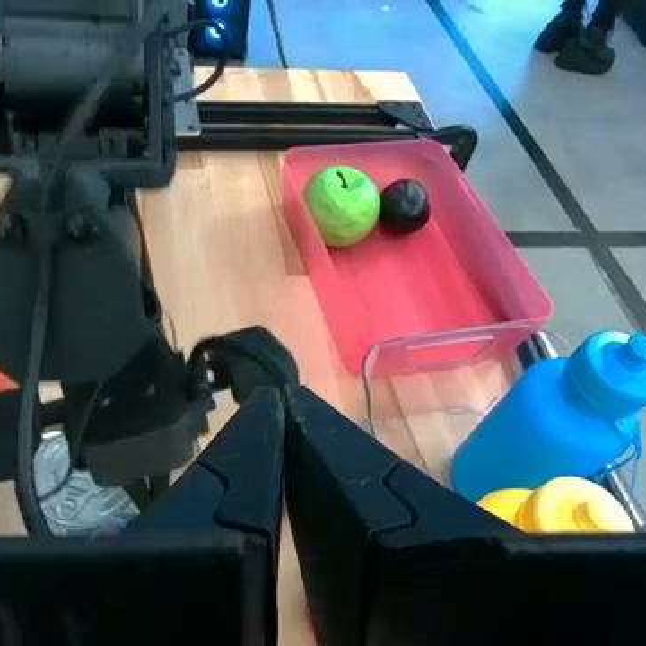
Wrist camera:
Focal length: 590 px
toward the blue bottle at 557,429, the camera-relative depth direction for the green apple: closer
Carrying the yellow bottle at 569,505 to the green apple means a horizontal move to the left in the frame.
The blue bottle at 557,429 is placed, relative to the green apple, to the right in this shot.
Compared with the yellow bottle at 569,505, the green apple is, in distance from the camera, farther.
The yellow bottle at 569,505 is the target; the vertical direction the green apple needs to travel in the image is down.
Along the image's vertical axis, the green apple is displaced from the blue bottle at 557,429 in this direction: up.
